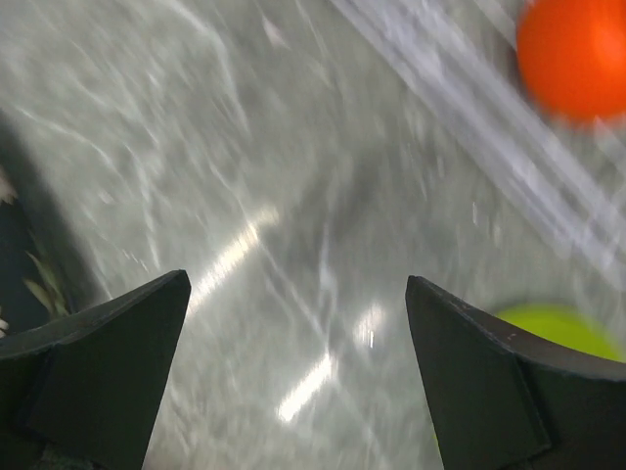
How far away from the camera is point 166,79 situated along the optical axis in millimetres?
287

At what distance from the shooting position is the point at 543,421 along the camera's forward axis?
0.06 meters

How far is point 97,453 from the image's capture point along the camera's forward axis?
0.290ft

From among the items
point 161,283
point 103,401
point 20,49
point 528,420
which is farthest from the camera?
point 20,49

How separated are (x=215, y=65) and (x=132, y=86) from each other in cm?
6.5

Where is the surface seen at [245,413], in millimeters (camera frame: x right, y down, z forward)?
(-52, 140, 302)

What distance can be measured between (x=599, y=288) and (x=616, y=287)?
0.045 ft

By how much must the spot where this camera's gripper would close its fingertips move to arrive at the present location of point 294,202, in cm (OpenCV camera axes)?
(-0.7, -4.5, 14.4)

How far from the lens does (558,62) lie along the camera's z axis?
0.24m

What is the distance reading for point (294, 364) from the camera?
0.30 m

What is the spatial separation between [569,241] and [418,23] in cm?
20.4

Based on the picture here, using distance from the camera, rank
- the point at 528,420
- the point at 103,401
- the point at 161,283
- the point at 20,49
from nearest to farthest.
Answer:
the point at 528,420
the point at 103,401
the point at 161,283
the point at 20,49

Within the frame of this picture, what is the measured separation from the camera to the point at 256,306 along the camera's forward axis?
29.7 cm

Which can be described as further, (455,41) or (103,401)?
(455,41)

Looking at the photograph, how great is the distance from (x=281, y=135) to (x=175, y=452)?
0.26 m

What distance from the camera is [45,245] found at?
277 mm

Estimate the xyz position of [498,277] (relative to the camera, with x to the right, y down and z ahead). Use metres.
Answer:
(0.145, 0.031, 0.297)

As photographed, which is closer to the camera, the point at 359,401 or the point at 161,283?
the point at 161,283

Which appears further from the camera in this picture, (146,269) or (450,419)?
(146,269)

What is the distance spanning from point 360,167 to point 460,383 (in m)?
0.21

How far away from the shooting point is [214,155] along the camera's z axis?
0.954ft

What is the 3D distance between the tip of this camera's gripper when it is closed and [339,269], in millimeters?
149

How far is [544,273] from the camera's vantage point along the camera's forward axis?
0.30 m

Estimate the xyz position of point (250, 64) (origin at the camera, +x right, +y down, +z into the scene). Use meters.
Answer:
(-0.046, -0.130, 0.287)

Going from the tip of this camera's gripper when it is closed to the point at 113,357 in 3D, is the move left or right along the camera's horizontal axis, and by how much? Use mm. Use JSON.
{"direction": "left", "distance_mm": 44}

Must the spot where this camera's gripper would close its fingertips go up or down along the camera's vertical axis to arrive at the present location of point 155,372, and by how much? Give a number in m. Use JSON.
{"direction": "down", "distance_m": 0.025}

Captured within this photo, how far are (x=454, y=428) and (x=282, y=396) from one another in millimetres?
224
